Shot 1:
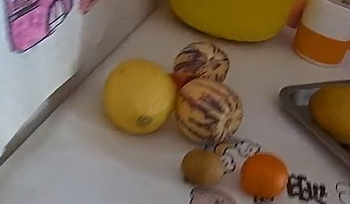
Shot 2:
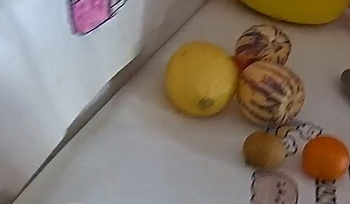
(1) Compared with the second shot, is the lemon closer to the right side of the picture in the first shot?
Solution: No
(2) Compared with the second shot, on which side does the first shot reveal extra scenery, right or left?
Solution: Right
